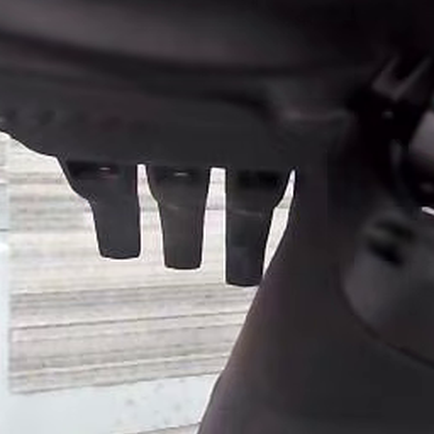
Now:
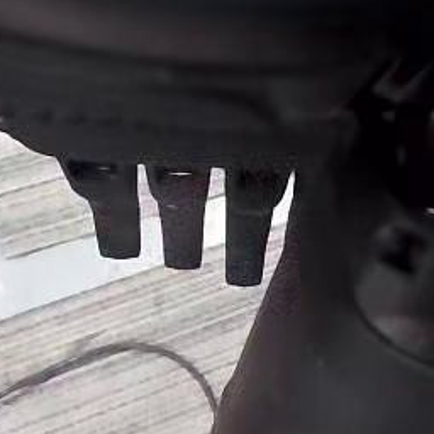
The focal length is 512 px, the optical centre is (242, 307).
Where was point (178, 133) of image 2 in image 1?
on the gripper
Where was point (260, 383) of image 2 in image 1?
on the gripper
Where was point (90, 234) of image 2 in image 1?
moved
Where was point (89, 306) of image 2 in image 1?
moved
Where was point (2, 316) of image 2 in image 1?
moved
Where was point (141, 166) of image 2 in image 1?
on the gripper
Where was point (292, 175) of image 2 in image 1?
on the gripper
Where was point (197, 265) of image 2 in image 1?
on the gripper
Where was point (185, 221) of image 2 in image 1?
on the gripper
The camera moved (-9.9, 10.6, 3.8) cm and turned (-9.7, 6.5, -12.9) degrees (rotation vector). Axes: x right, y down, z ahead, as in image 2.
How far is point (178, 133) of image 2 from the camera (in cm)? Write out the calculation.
Same point in image 1: it moves with the camera, so can't triangulate
Depth by eye ~ 6.3 cm
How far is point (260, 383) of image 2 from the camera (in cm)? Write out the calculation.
Same point in image 1: it moves with the camera, so can't triangulate
Depth by eye ~ 10.1 cm
